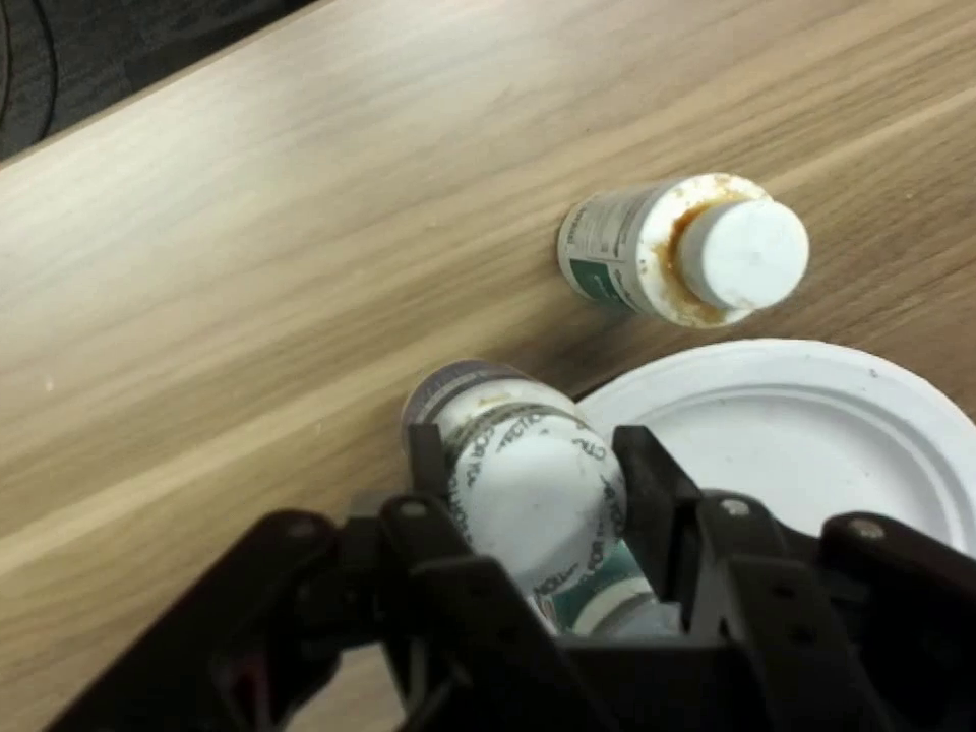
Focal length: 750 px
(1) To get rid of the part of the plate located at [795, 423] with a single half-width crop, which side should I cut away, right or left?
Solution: right
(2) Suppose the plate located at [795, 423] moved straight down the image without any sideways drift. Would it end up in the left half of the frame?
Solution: no
